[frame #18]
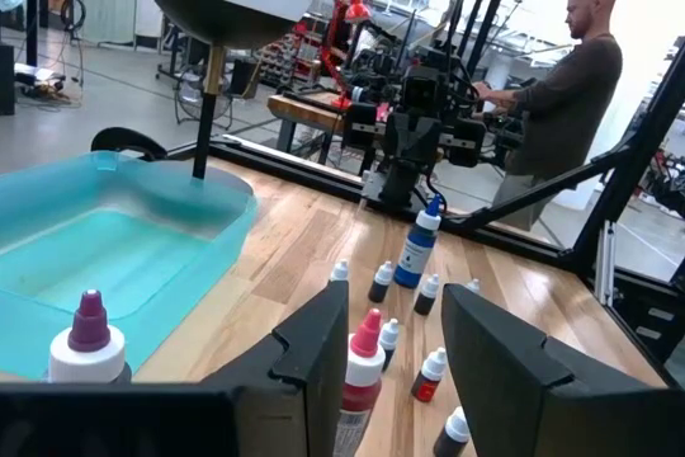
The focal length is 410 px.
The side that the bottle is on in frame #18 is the left.
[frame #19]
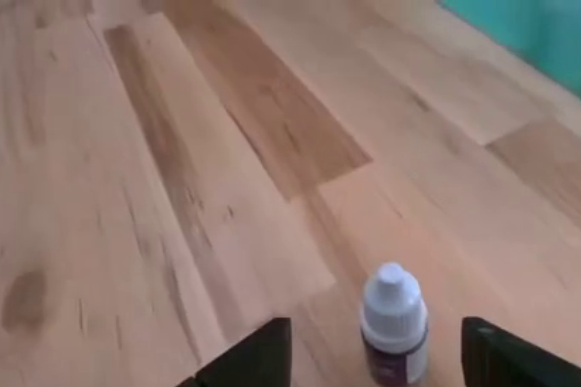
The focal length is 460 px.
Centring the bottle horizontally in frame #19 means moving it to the left.
